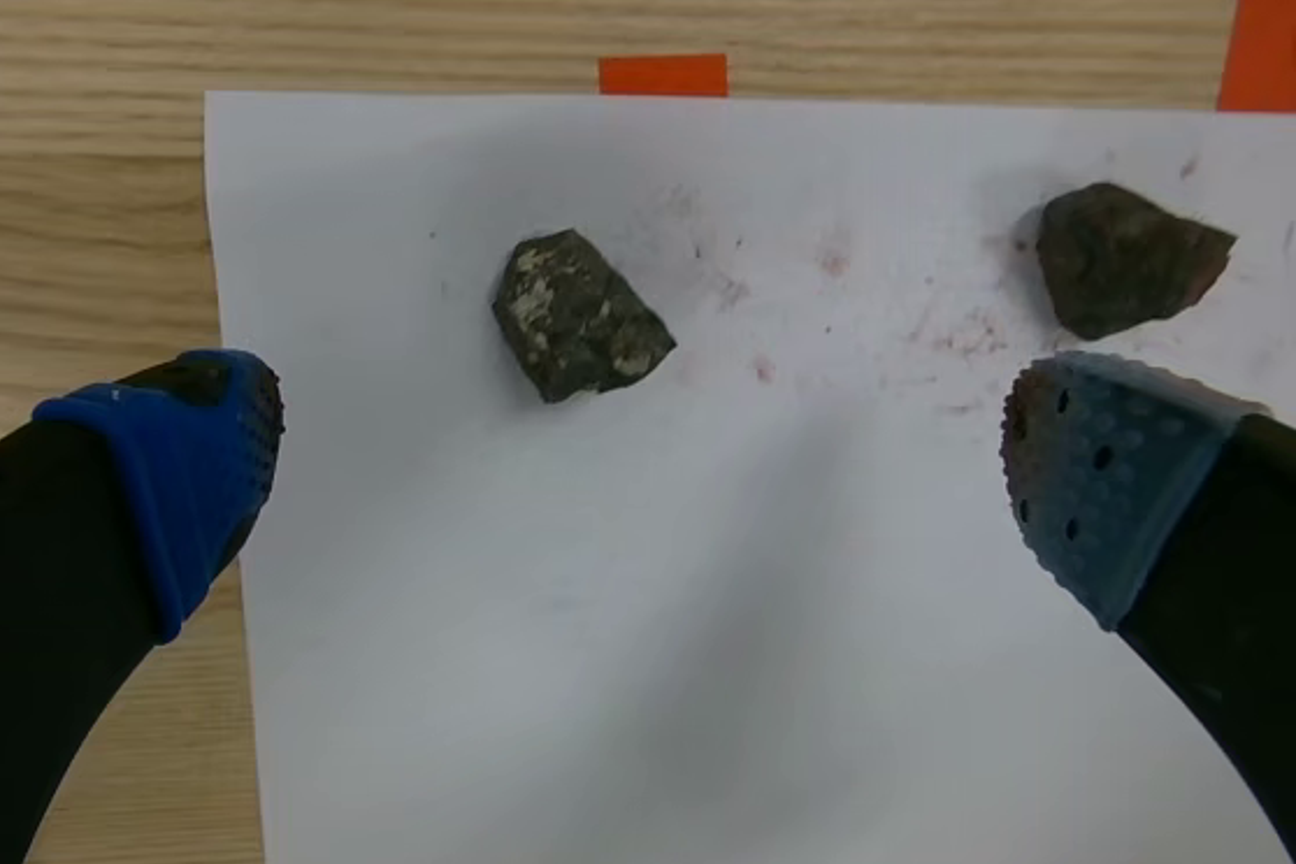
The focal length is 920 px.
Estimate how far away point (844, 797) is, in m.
0.181
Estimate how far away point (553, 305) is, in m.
0.135
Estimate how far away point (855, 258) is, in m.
0.151
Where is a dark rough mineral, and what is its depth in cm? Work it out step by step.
Location: (581, 333)
Edge pixels: (523, 241), (620, 386)
Apparent size = √((620 − 523)² + (386 − 241)²) = 174 px
Actual size ≈ 2.7 cm
Depth = focal length × actual size / apparent size = 920 × 2.7 / 174 = 14.3 cm
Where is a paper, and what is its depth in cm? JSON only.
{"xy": [704, 646], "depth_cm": 16.9}
